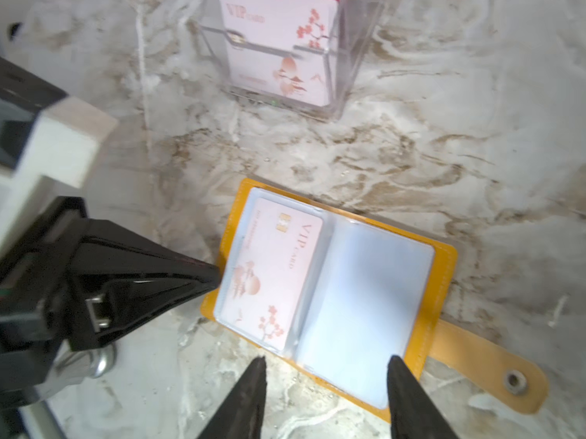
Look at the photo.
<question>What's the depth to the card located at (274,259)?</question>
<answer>~7.1 inches</answer>
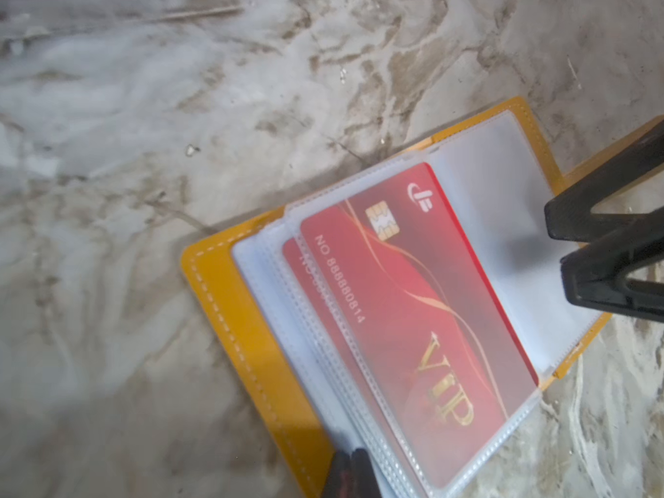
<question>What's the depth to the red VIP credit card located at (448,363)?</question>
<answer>~4.2 inches</answer>
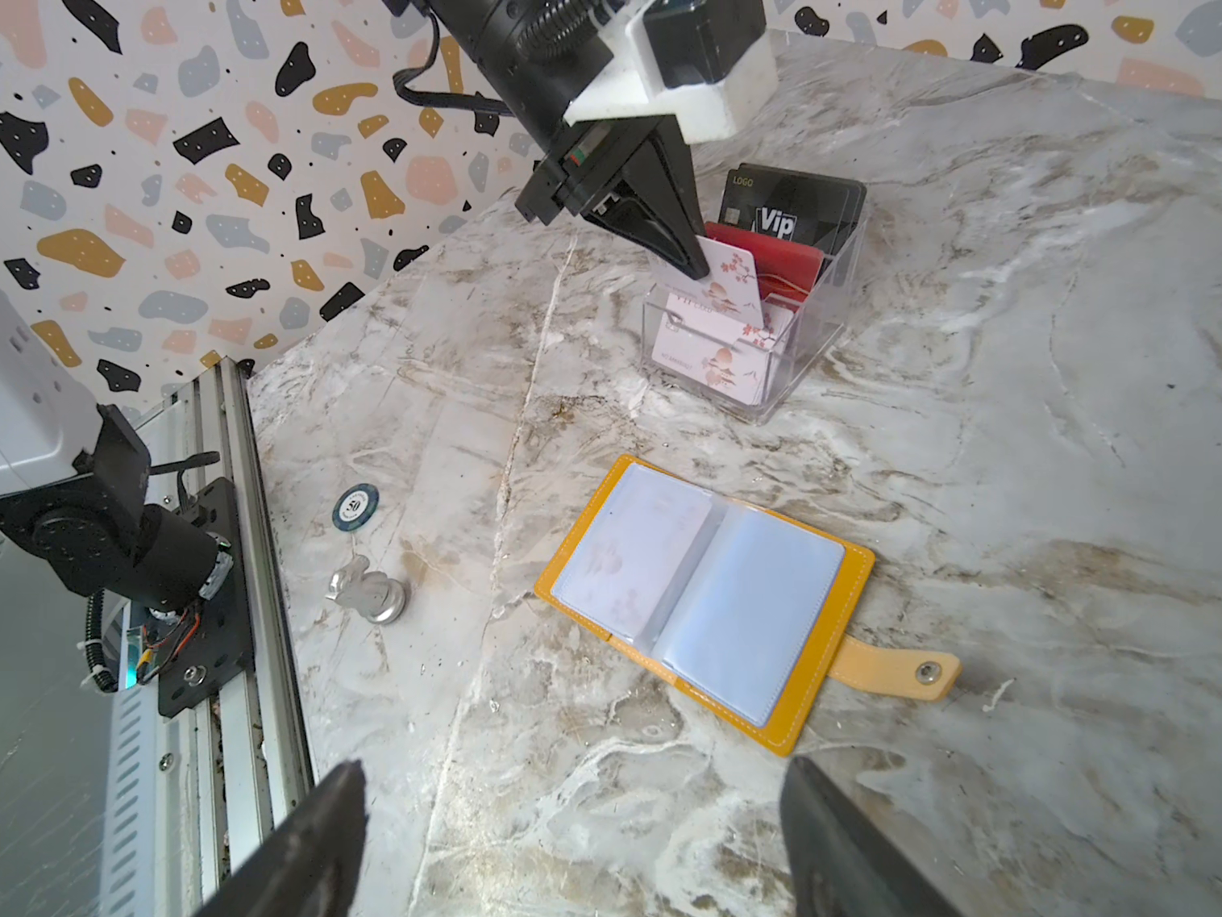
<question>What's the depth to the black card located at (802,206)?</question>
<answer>~13.3 inches</answer>
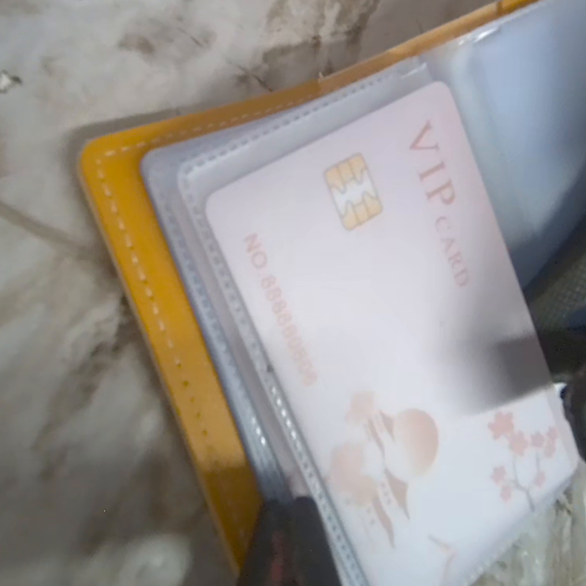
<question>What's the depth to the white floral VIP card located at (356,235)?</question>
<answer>~3.8 inches</answer>
